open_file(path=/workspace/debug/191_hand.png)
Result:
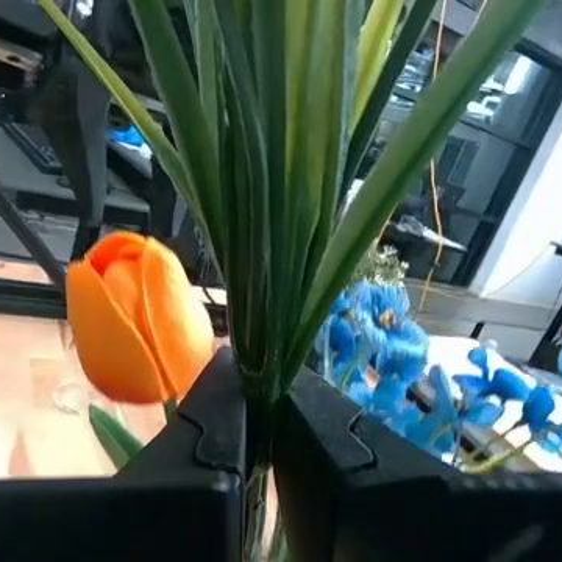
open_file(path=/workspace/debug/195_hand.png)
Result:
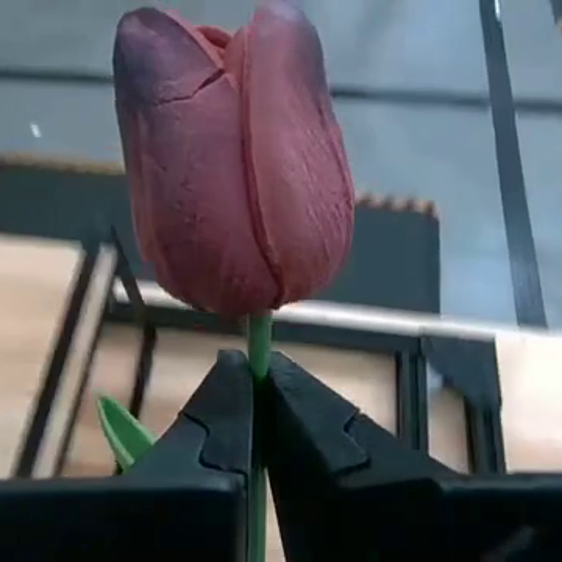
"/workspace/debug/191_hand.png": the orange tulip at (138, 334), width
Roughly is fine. 33 mm wide.
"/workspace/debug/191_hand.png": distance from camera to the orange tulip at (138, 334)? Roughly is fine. Somewhere near 120 mm.
